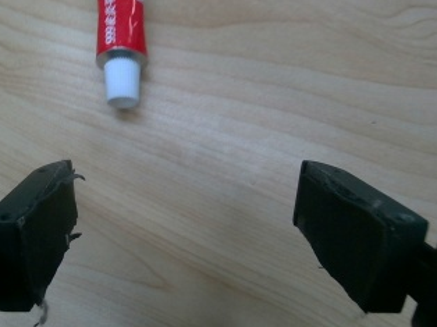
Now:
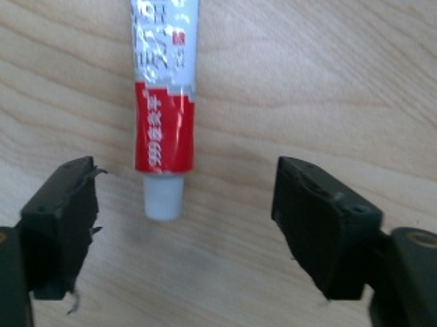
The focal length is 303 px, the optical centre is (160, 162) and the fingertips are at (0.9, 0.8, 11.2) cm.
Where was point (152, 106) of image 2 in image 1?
[108, 2]
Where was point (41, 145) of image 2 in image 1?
[22, 68]
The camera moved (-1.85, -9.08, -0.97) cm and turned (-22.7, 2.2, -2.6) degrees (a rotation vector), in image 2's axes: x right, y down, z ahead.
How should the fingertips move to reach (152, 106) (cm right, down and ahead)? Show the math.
Match in image 1: (108, 2)
Lens distortion: small
Without the rotation = (108, 2) rotated by (22.7, -2.2, 2.6) degrees = (86, -213)
Disparity in y = -213 - 106 = -319 px
Pixels from centre = -213 - 162 = -375 px
Depth = (focal length * move down - pixels from centre * move ahead) / disparity = (303 * (-9.08) - (-375) * (-0.97)) / (-319) = (-2751.24 - 363.75) / (-319) = -3114.99 / (-319) = 9.8 cm
Right of the camera = (x - centre x) * depth / focal length = (152 - 160) * 9.8 / 303 = -0.3 cm
Down from the camera = (y - centre y) * depth / focal length = (106 - 162) * 9.8 / 303 = -1.8 cm
From the fingertips = (right, down, depth) - fingertips = (-0.3, -1.8, 9.8) - (0.9, 0.8, 11.2) = (-1.2, -2.6, -1.4) cm
Between the fingers? no
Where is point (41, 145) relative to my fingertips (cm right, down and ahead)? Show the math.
Match in image 1: (22, 68)
Lens distortion: small
Without the rotation = (22, 68) rotated by (22.7, -2.2, 2.6) degrees = (-21, -105)
Disparity in y = -105 - 145 = -250 px
Pixels from centre = -105 - 162 = -267 px
Depth = (focal length * move down - pixels from centre * move ahead) / disparity = (303 * (-9.08) - (-267) * (-0.97)) / (-250) = (-2751.24 - 258.99) / (-250) = -3010.23 / (-250) = 12.0 cm
Right of the camera = (x - centre x) * depth / focal length = (41 - 160) * 12.0 / 303 = -4.7 cm
Down from the camera = (y - centre y) * depth / focal length = (145 - 162) * 12.0 / 303 = -0.7 cm
From the fingertips = (right, down, depth) - fingertips = (-4.7, -0.7, 12.0) - (0.9, 0.8, 11.2) = (-5.6, -1.5, 0.8) cm
Between the fingers? no
